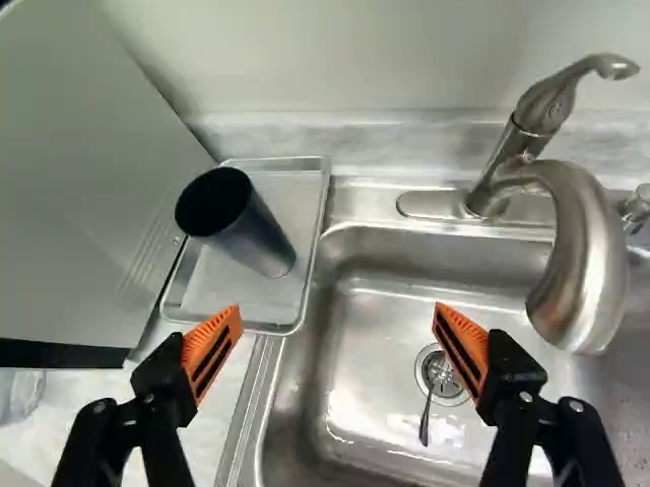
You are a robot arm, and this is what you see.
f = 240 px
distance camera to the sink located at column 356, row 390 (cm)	47.9
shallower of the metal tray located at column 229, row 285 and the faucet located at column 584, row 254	faucet
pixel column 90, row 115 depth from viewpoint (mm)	267
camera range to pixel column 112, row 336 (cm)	31.4
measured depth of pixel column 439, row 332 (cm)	17.0
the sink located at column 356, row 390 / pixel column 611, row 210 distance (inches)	18.2
